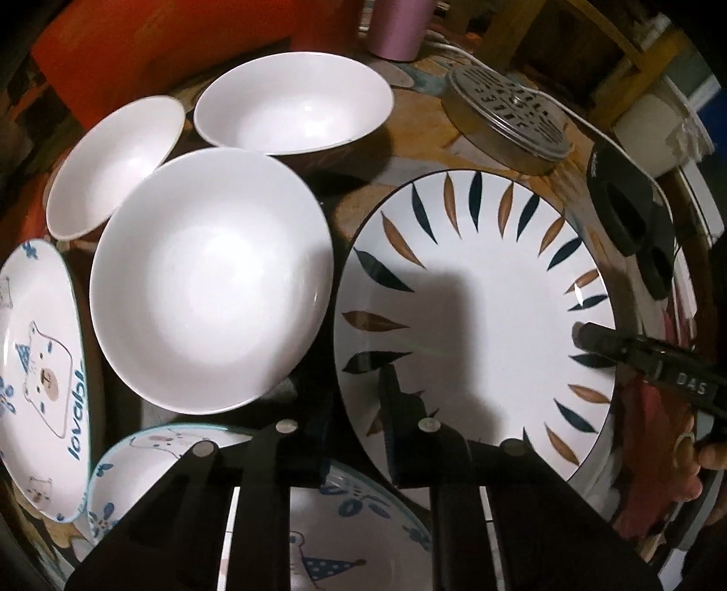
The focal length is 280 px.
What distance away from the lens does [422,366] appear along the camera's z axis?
136 millimetres

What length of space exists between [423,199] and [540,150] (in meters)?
0.135

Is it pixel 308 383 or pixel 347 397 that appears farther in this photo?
pixel 308 383

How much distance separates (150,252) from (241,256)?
0.159 ft

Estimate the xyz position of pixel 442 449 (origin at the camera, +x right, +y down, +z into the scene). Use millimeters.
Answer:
(21, 38, 65)

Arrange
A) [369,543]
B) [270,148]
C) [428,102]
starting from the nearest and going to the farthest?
1. [369,543]
2. [270,148]
3. [428,102]

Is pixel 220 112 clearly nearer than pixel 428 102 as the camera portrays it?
Yes

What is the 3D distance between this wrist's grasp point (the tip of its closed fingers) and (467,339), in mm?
63

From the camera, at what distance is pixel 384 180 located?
170mm

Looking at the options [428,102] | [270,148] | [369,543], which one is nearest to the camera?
[369,543]

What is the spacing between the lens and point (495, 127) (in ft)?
0.556

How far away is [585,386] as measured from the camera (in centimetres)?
14.1

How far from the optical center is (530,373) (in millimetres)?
149

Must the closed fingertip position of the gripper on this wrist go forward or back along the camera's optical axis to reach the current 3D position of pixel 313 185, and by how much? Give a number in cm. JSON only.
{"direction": "forward", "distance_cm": 3.0}

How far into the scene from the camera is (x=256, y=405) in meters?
0.124

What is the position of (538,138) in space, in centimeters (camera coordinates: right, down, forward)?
(14.5, -13.6, 16.8)

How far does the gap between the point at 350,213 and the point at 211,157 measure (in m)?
0.086

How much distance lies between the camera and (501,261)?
0.164m

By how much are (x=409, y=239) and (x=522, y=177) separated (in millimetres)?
153

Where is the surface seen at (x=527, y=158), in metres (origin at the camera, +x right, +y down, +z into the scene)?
(0.138, -0.121, 0.182)

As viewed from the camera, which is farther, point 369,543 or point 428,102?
point 428,102

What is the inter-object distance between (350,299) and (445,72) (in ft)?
1.018

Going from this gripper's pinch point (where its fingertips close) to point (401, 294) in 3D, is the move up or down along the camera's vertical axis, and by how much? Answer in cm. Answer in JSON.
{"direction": "up", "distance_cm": 3.9}

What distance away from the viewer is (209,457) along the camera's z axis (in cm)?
5.9

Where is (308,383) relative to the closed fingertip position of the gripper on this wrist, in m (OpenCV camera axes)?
(-0.026, 0.004, 0.001)

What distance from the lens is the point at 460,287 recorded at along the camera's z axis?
6.08 inches

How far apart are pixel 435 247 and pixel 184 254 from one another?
0.437 feet
